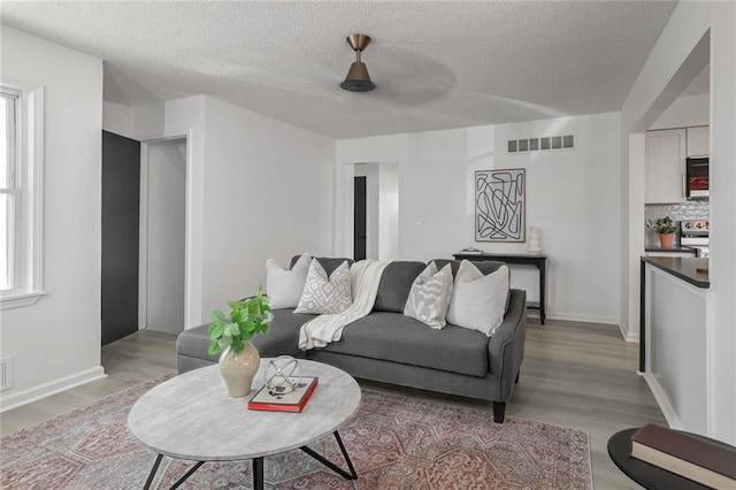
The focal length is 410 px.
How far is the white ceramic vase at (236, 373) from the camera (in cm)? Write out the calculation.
Edge pixels: (245, 342), (245, 396)
Actual size ≈ 22.2 cm
Size in the image = 396 - 342 = 54 px
Distance = focal length × actual size / size in the image = 410 × 22.2 / 54 = 168.6 cm
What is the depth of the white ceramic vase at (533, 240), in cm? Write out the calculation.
Edge pixels: (534, 226), (534, 254)
Actual size ≈ 35.1 cm
Size in the image = 254 - 226 = 28 px
Distance = focal length × actual size / size in the image = 410 × 35.1 / 28 = 514.0 cm
